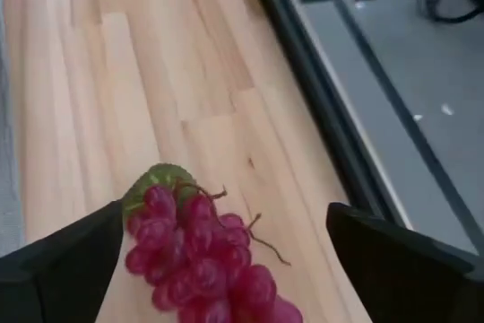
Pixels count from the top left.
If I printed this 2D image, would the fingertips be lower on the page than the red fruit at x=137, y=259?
No
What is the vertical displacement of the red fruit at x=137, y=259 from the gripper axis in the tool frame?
Down 1.9 inches
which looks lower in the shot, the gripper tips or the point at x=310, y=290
The point at x=310, y=290
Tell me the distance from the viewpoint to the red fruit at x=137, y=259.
About 6.2 inches
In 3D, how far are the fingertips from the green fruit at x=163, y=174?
About 3.3 inches
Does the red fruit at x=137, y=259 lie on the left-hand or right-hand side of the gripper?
Left
